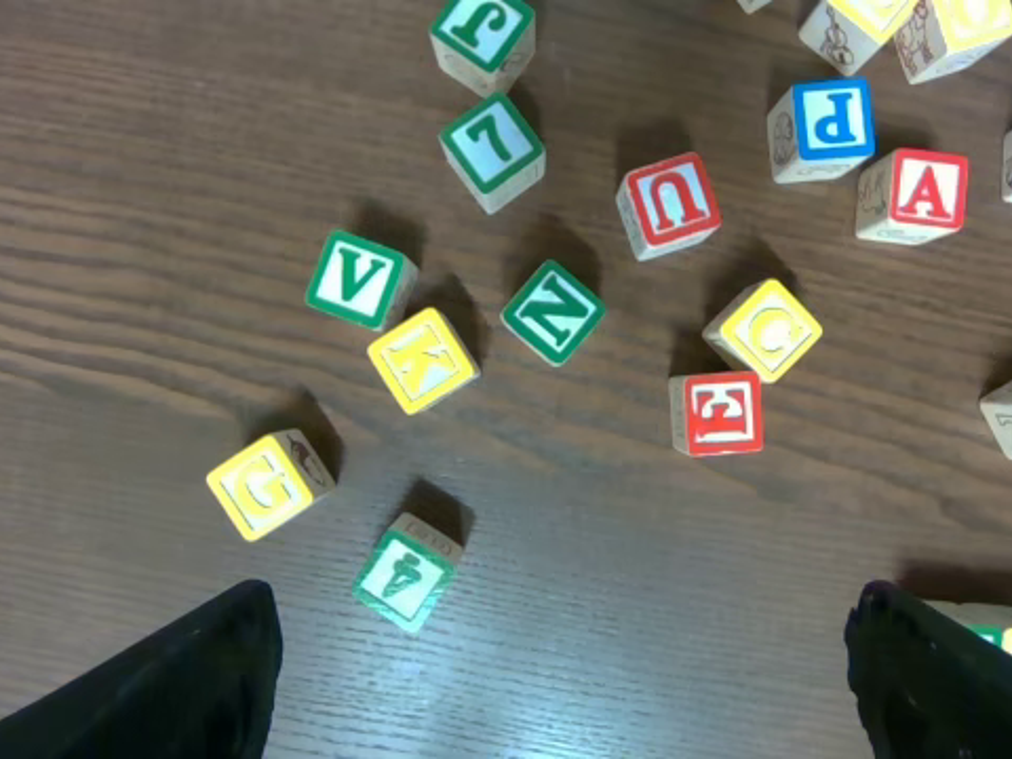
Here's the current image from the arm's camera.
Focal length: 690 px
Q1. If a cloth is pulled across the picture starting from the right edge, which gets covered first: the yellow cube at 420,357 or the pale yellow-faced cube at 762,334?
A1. The pale yellow-faced cube

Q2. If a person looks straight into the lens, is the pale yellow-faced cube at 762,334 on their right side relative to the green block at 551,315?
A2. No

